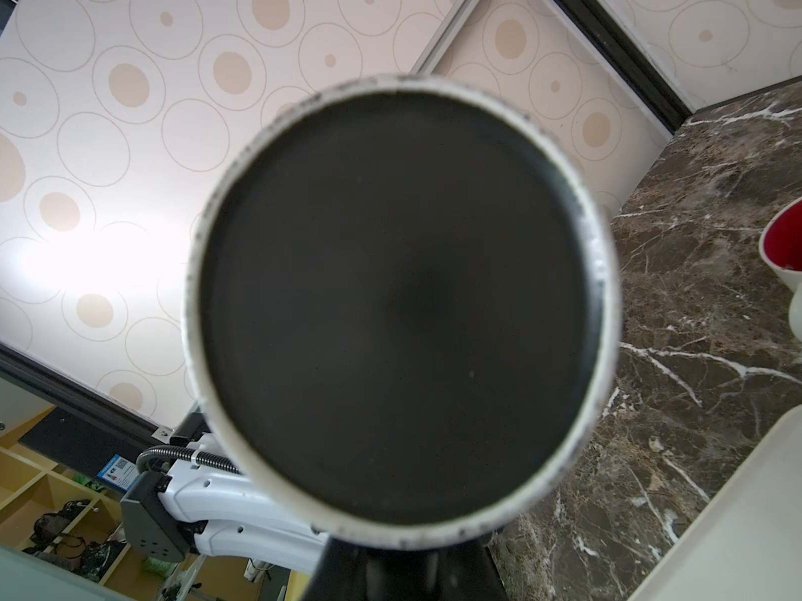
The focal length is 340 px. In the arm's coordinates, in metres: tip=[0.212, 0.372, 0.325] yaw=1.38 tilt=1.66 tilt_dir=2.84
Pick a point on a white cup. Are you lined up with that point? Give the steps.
White cup: pixel (800, 251)
Where the gripper would land if it went straight down: below the image
Error right in the image: about 0.227 m
Error up in the image: about 0.205 m
Image right, in the arm's axes = (cos(yaw), sin(yaw)) = (cos(1.38), sin(1.38)) = (0.190, 0.982)
Image up, in the arm's axes = (-sin(yaw), cos(yaw)) = (-0.982, 0.190)
Move = error right * image right + error up * image up = 0.227 * (0.190, 0.982) + 0.205 * (-0.982, 0.190) = (-0.158, 0.262) m
New position = tip + move = (0.212, 0.372) + (-0.158, 0.262) = (0.054, 0.634) m
Distance to move = sqrt((-0.158)^2 + 0.262^2) = 0.306 m
Lined up (within 0.02 m)? 0.306 >= 0.02, so no
